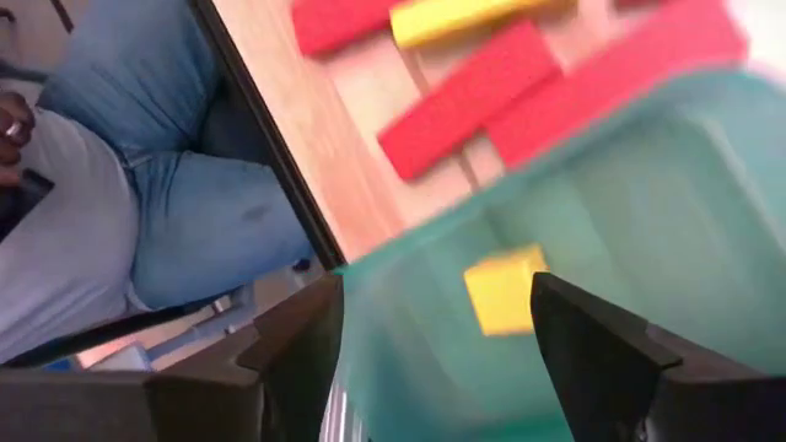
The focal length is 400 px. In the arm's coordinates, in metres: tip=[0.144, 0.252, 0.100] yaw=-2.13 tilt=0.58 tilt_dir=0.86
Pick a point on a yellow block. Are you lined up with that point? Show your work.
Yellow block: at (506, 289)
Where the gripper would land: (540, 213)
Gap right in the picture ≈ -0.008 m
Gap up in the picture ≈ -0.036 m
Picture right, in the arm's axes = (cos(yaw), sin(yaw)) = (cos(-2.13), sin(-2.13)) = (-0.531, -0.848)
Picture up, in the arm's axes = (-sin(yaw), cos(yaw)) = (0.848, -0.531)
Move = gap right × picture right + gap up × picture up = -0.008 × (-0.531, -0.848) + (-0.036) × (0.848, -0.531) = (-0.026, 0.026) m
Target = tip + move = (0.144, 0.252) + (-0.026, 0.026) = (0.118, 0.278) m
Length of the move = √((-0.026)² + 0.026²) = 0.037 m
Lined up (within 0.02 m)? 0.037 ≥ 0.02, so no
